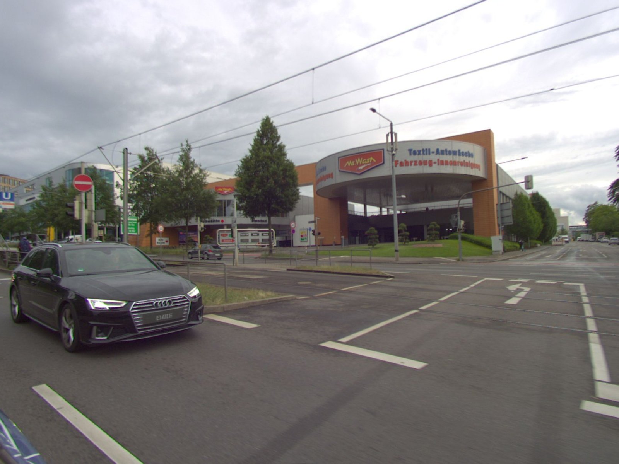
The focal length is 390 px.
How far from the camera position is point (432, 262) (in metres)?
31.0

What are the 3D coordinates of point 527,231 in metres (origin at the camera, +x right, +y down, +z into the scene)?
(38.60, -0.03, 68.86)

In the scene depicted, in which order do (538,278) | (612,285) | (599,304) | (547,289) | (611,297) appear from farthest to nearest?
(538,278), (612,285), (547,289), (611,297), (599,304)

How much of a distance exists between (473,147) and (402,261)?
35775 mm

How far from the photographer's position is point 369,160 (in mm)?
58157

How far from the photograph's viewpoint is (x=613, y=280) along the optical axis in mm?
14089

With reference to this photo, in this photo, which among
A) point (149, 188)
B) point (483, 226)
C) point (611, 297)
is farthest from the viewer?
point (483, 226)

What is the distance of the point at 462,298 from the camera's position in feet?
33.6

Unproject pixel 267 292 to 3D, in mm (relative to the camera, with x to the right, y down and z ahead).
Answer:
(-1299, 1801, 11751)

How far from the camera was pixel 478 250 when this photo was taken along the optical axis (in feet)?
147

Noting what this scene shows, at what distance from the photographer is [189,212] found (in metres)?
46.5

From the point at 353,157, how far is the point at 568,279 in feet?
153

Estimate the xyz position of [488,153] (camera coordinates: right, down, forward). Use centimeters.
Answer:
(2901, -1242, 6265)

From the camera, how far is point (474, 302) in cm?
947

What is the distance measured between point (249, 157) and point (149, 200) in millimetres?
24797

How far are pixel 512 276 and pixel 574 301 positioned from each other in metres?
7.33

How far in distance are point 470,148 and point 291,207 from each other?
114ft

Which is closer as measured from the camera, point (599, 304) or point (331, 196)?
point (599, 304)

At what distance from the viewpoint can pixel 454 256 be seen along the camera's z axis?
36.2 metres

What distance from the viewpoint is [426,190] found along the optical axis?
71.1 m

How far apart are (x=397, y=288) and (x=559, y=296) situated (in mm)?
4404

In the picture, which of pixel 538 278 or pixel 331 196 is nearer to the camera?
pixel 538 278

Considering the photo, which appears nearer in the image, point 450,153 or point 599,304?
point 599,304
